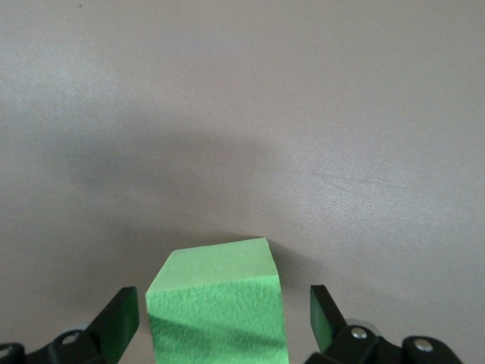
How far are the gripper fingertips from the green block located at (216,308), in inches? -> 1.4 inches away.
